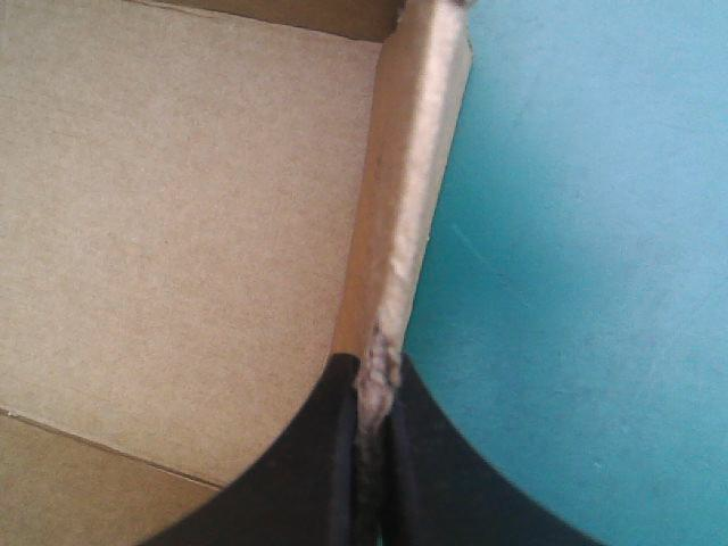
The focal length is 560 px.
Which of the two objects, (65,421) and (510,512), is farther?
(65,421)

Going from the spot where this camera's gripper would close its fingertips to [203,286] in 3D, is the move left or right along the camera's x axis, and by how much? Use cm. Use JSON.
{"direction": "left", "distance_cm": 6.2}

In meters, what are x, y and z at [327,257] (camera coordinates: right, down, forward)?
(-0.013, 0.004, 0.201)

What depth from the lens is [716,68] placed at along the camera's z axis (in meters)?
0.170

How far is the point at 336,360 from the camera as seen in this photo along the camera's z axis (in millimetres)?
113

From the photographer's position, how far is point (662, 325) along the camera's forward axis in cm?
18.5

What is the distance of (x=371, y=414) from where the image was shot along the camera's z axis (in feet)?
0.322

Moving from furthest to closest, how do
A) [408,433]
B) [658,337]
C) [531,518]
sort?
[658,337] > [408,433] > [531,518]

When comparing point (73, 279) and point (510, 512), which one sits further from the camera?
point (73, 279)

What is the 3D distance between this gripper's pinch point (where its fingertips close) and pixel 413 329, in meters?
0.081

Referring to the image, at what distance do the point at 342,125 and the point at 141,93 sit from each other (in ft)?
0.248

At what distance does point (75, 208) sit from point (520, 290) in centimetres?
16.9

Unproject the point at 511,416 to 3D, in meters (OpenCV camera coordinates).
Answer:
(0.052, 0.060, 0.199)

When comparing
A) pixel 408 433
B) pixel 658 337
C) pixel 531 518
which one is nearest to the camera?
pixel 531 518

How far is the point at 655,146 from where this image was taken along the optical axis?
0.178 metres

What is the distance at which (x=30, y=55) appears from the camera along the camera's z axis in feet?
0.695

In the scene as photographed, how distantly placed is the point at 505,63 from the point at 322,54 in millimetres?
60

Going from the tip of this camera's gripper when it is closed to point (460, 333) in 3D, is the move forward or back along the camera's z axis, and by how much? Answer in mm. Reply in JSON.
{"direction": "forward", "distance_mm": 76}

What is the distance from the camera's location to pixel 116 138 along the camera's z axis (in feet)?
0.689

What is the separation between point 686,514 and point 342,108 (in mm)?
181

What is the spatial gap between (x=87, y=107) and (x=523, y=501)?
204mm

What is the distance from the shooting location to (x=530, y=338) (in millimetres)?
193

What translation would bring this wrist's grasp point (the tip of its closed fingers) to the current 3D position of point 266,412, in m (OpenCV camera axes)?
(-0.038, 0.031, 0.092)

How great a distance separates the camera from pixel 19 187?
8.72 inches

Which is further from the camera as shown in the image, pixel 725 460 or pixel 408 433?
pixel 725 460

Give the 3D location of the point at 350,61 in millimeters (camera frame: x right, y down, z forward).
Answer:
(-4, -62, 188)

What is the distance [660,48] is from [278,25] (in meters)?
0.121
